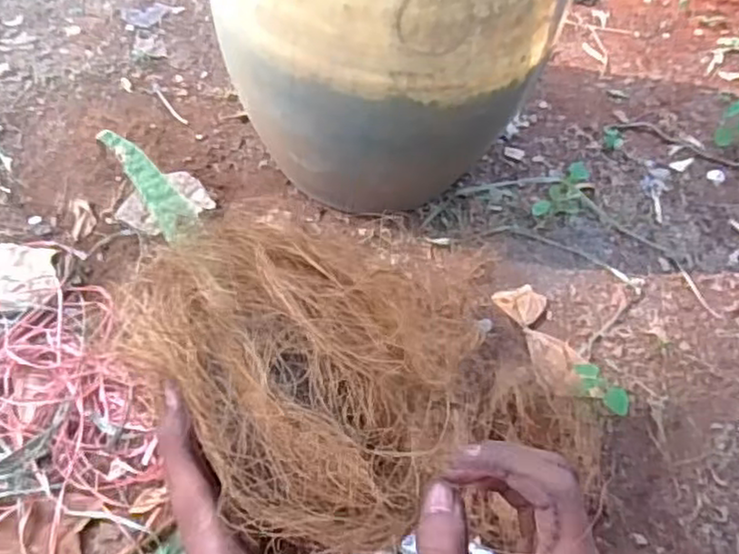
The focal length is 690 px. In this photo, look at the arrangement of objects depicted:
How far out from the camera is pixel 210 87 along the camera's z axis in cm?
119.6

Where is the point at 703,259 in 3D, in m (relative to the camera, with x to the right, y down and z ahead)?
(0.507, -0.028, 1.089)

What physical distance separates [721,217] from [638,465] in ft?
1.61

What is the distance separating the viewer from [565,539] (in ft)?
0.87

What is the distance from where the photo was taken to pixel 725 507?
2.823 ft

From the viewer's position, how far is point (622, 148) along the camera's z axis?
1192mm

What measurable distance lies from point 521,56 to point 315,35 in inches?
9.33

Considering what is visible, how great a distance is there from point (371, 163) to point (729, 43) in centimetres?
93.2

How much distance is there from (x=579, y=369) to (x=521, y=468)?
2.125 ft

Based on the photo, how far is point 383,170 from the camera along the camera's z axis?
89.9 centimetres

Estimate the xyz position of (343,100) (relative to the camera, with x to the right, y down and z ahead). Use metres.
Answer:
(-0.032, -0.201, 0.777)

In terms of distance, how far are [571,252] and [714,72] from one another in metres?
0.57

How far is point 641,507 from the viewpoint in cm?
84.7

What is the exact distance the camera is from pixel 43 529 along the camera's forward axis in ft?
2.36

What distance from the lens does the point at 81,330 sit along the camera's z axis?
842mm

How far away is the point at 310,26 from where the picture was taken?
719 millimetres

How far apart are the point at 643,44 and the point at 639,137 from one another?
0.29 metres

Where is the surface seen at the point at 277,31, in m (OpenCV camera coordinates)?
(-0.103, -0.270, 0.746)
